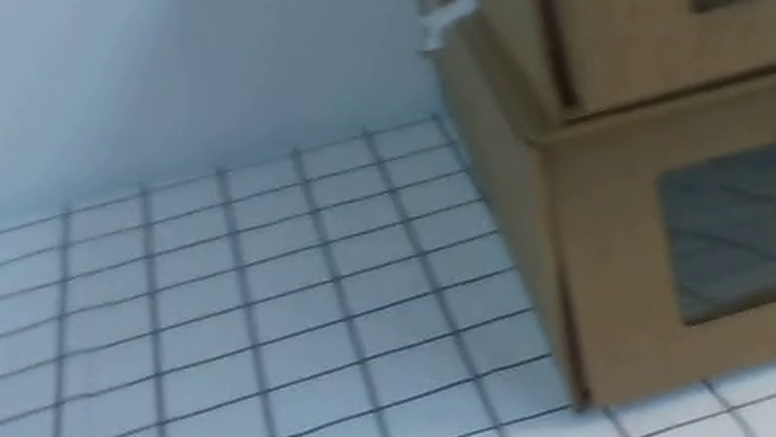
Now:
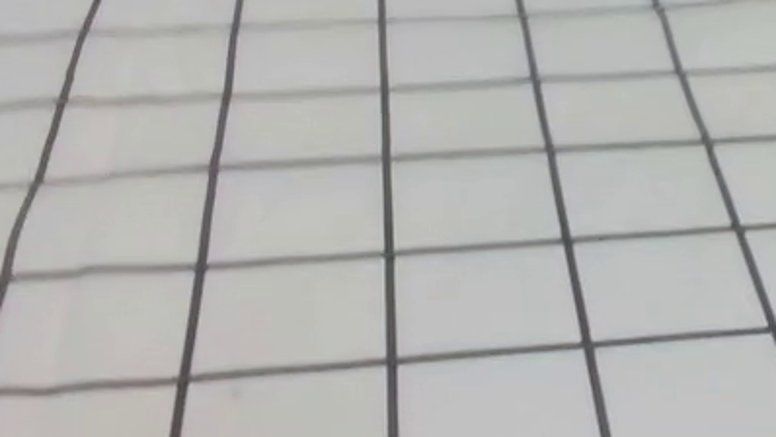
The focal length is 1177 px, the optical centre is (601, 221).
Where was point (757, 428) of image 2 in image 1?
out of view
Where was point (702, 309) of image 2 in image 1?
out of view
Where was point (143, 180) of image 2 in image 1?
out of view
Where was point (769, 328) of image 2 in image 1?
out of view
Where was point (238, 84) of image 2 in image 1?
out of view
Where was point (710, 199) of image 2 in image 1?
out of view
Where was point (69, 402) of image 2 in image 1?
out of view
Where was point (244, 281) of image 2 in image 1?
out of view
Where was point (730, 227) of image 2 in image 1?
out of view
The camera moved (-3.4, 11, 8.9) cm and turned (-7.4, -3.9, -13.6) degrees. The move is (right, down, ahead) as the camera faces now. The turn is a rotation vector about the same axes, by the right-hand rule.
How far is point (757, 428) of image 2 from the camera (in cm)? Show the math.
Match in image 1: out of view, so can't triangulate
Depth ~ 26.7 cm
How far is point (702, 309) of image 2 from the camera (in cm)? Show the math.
Match in image 1: out of view, so can't triangulate
Depth ~ 29.5 cm
